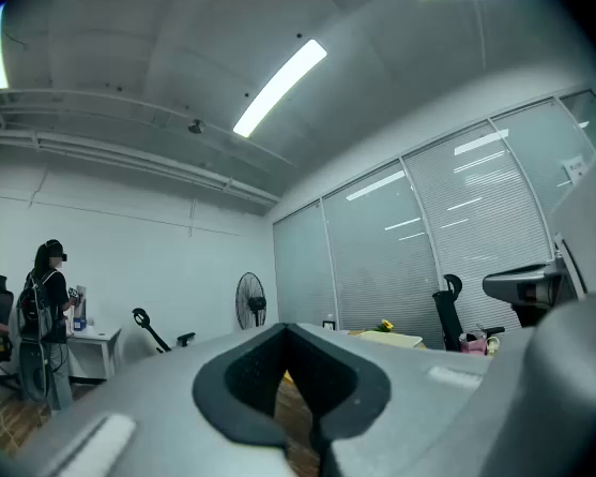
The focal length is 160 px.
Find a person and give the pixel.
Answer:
(57, 293)

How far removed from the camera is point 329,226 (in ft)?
6.634

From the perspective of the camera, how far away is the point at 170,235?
5.928ft

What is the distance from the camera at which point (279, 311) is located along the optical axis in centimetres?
241.3

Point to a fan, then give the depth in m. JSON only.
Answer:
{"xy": [250, 301], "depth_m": 1.777}

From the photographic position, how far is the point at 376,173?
166.8 centimetres

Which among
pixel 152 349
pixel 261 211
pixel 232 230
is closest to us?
pixel 152 349

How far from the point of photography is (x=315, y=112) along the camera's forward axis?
2059 millimetres

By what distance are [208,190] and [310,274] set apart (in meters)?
2.125

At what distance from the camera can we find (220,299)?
6.771 ft

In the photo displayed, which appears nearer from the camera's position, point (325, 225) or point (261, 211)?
point (325, 225)

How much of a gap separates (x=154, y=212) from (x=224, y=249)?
1.140 metres

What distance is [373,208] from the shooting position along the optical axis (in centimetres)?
164.8

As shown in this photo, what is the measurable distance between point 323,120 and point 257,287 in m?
2.624

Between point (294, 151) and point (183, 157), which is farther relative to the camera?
point (294, 151)

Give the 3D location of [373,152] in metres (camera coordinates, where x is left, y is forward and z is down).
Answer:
(-0.887, 1.687, -0.989)

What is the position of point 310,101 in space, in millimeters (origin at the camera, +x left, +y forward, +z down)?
(-215, 1903, -1927)

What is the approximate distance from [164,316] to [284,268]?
5.900 feet

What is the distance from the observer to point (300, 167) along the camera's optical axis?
253.7 cm
